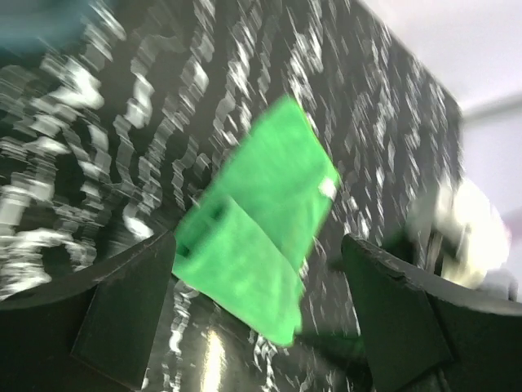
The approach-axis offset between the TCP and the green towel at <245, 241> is 9.5 cm.
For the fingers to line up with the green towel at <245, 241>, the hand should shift 1.5 cm left.
